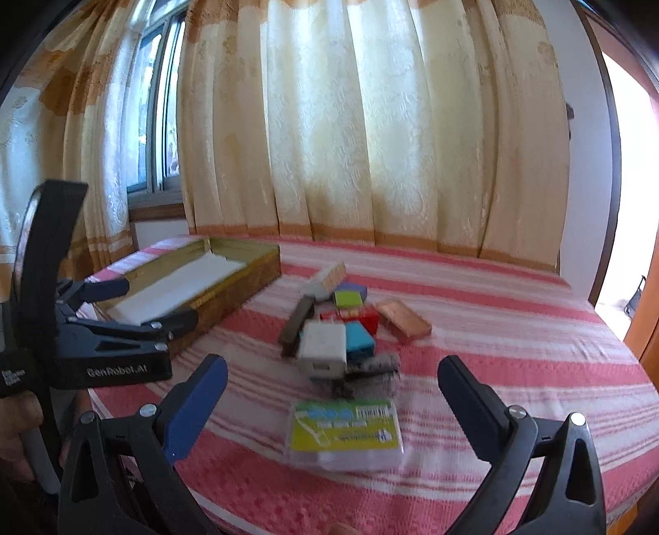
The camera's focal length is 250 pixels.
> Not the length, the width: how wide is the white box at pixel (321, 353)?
about 1.4 inches
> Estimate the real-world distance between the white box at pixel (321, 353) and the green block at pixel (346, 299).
about 4.9 inches
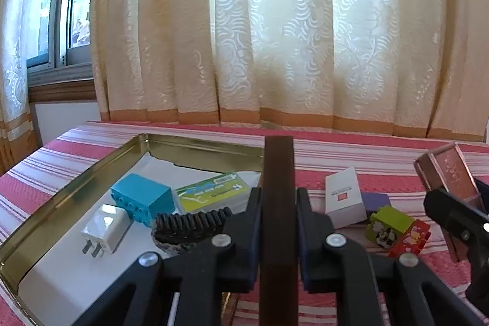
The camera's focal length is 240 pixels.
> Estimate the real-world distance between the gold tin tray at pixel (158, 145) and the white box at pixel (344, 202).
about 10.3 inches
